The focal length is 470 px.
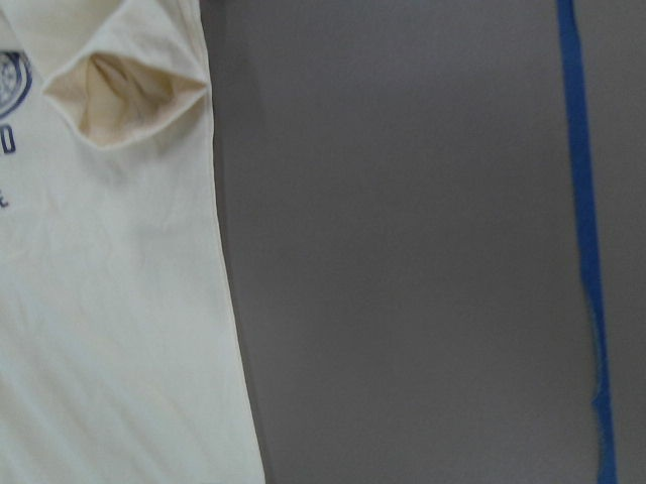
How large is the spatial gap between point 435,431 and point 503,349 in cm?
5.7

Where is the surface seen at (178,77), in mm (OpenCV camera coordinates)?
(-78, -87, 248)

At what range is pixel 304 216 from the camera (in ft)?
0.83

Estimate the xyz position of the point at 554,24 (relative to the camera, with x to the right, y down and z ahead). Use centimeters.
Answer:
(11.6, -10.9, 23.4)

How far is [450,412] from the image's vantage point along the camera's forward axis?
25.0cm

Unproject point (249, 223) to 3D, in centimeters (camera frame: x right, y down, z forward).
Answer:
(-4.1, -1.0, 25.8)

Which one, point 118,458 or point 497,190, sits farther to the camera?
point 118,458

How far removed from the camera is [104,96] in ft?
0.82

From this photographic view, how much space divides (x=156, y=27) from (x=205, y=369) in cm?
18.6

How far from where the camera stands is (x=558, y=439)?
0.799ft

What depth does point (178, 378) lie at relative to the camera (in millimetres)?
267

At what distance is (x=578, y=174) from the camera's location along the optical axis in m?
0.24

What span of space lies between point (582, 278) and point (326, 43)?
181 millimetres

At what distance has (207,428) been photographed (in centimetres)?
26.7

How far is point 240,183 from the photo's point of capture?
0.26 meters

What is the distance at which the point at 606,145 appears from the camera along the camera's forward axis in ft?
0.77

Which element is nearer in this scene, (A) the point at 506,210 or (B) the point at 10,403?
(A) the point at 506,210

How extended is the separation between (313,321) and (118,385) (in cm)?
12.2

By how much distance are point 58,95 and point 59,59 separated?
0.02 metres

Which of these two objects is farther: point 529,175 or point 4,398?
point 4,398

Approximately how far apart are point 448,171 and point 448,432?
0.14 metres
